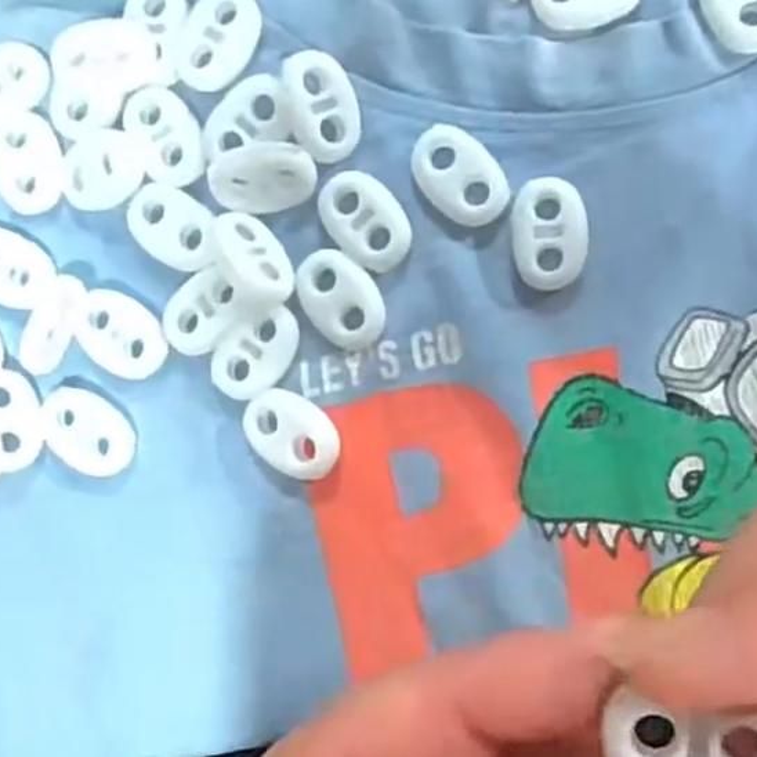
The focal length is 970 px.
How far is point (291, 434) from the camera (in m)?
0.198
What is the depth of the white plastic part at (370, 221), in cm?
20.1
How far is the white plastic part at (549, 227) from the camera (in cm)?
19.6
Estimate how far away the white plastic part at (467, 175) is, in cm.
19.9
